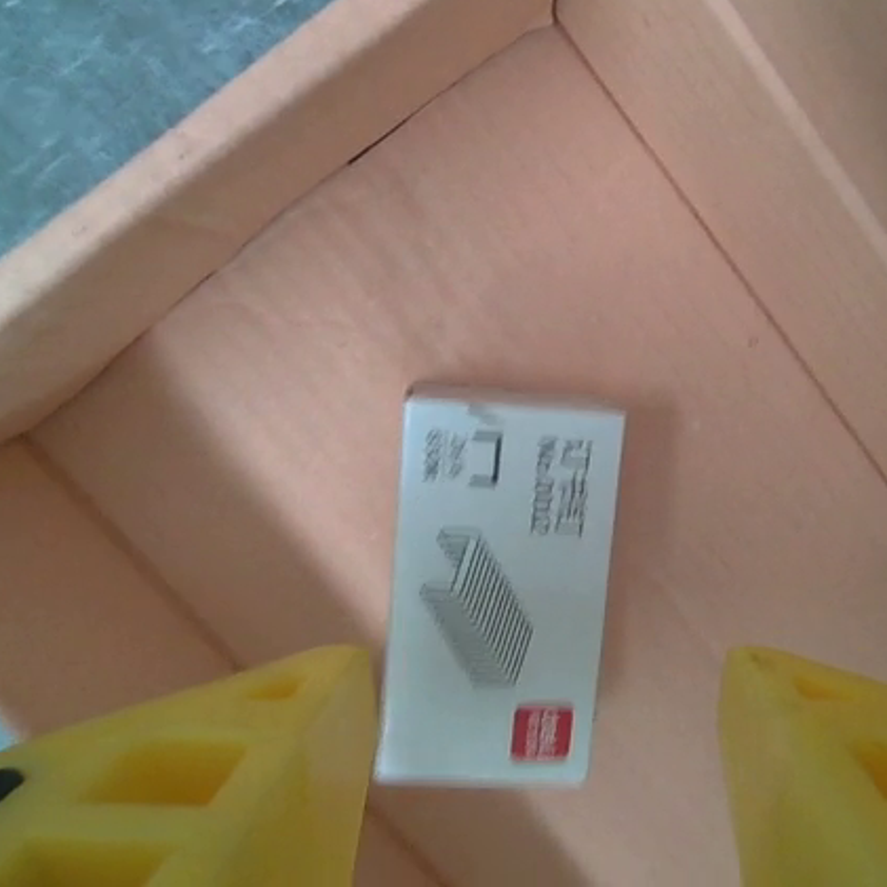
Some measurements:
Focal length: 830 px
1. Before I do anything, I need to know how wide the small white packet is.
around 30 mm
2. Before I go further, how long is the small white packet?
around 55 mm
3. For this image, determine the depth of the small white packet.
around 115 mm
